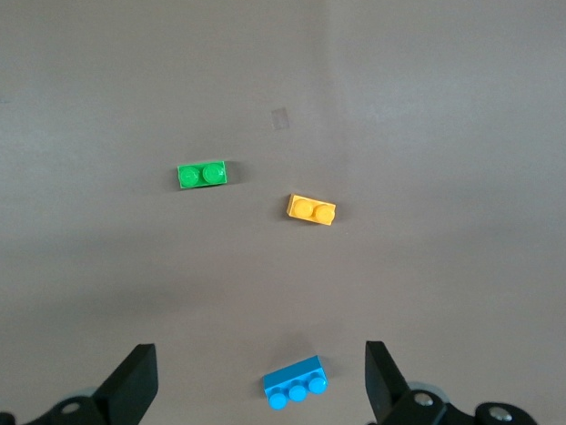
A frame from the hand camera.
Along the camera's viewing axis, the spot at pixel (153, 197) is 513mm out.
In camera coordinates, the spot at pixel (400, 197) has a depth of 553mm.
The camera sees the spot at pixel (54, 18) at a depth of 472mm.
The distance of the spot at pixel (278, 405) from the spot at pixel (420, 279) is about 294mm.
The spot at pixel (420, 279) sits 570mm from the camera.
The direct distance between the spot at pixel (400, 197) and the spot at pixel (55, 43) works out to 539mm.
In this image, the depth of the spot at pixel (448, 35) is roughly 530mm.
